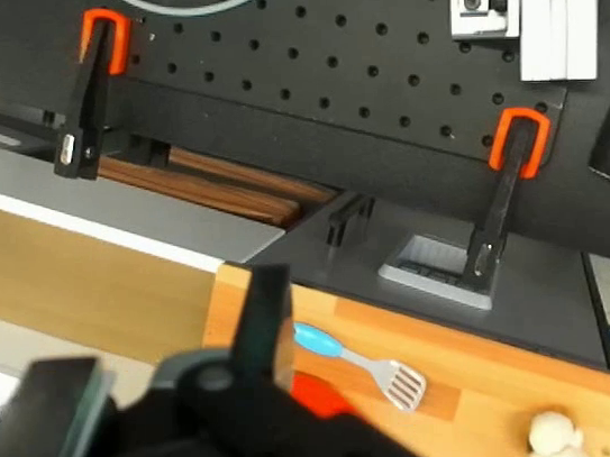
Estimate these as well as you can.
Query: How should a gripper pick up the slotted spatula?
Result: It should close gently around the handle and avoid pressing on the slotted head.
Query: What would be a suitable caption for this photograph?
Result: Wrist-camera view of a cluttered workspace
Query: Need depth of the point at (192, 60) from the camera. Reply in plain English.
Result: 54.1 centimeters from the camera.
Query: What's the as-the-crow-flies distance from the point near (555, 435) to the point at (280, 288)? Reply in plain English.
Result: I'd say 54.4 centimeters.
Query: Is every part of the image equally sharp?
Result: No, the dark gripper in the foreground at the lower left is blurred, while the surfaces beyond it are clearer.
